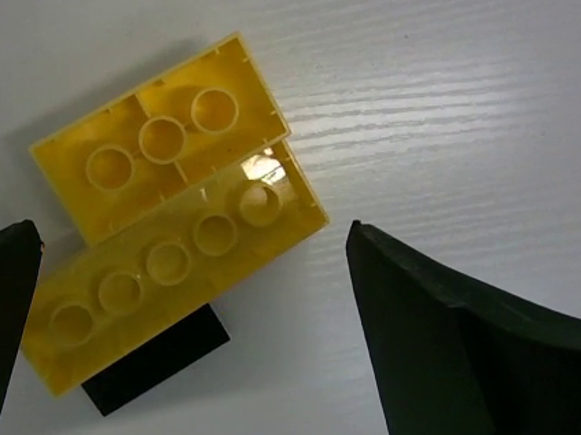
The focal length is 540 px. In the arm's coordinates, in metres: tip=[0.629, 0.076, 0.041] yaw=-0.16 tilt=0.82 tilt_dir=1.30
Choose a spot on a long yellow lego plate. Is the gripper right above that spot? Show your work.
Long yellow lego plate: pixel (132, 286)
Spot straight below the gripper: (189, 232)
Error right in the picture ~ -0.017 m
Error up in the picture ~ -0.016 m
Picture right, in the arm's axes = (cos(yaw), sin(yaw)) = (cos(-0.16), sin(-0.16)) = (0.987, -0.159)
Picture up, in the arm's axes = (-sin(yaw), cos(yaw)) = (0.159, 0.987)
Move = error right * picture right + error up * picture up = -0.017 * (0.987, -0.159) + (-0.016) * (0.159, 0.987) = (-0.019, -0.013) m
Target = tip + move = (0.629, 0.076) + (-0.019, -0.013) = (0.610, 0.063) m
Distance to move = sqrt((-0.019)**2 + (-0.013)**2) = 0.023 m
Lined up (within 0.02 m)? 0.023 >= 0.02, so no
